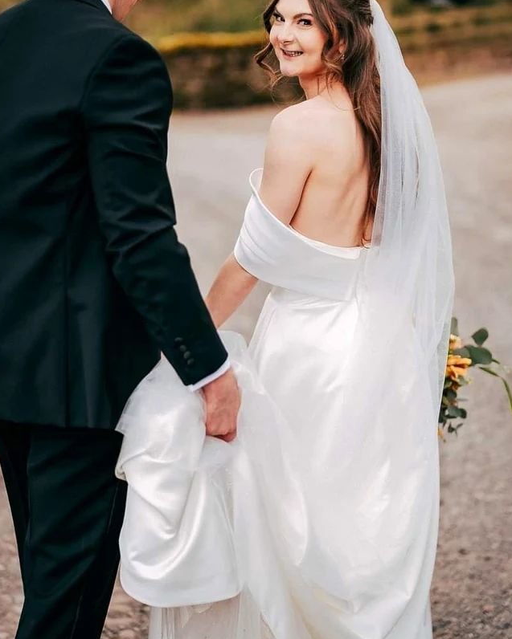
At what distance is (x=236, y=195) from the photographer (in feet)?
32.4

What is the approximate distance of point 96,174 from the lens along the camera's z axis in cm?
206

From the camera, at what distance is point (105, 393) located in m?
2.25

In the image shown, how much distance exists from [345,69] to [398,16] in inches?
604

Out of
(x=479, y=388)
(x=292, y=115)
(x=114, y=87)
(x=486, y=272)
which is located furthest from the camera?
(x=486, y=272)

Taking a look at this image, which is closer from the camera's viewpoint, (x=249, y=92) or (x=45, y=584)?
(x=45, y=584)

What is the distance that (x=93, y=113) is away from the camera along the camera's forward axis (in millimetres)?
2043

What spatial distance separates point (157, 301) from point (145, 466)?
44cm

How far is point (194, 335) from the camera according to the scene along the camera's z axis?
7.14ft

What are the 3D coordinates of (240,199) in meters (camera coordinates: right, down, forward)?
(-0.15, -1.21, 9.74)

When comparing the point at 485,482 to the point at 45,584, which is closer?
the point at 45,584

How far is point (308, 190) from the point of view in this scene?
2.53m

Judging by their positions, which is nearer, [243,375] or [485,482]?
[243,375]

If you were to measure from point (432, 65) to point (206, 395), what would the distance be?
15266 millimetres

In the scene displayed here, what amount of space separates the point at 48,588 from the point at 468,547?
2093mm

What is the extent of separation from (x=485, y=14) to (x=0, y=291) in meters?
16.8

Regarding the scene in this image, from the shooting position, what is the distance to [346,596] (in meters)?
2.49

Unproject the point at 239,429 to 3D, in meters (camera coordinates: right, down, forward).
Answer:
(-0.04, 0.28, 2.47)

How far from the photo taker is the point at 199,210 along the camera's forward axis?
9252 millimetres

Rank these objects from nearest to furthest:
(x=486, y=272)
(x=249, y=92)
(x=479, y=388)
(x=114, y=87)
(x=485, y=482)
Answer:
(x=114, y=87) < (x=485, y=482) < (x=479, y=388) < (x=486, y=272) < (x=249, y=92)

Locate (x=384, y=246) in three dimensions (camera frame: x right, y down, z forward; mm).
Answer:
(346, -199, 2628)

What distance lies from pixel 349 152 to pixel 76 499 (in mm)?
1112

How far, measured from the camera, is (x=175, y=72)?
48.9 ft
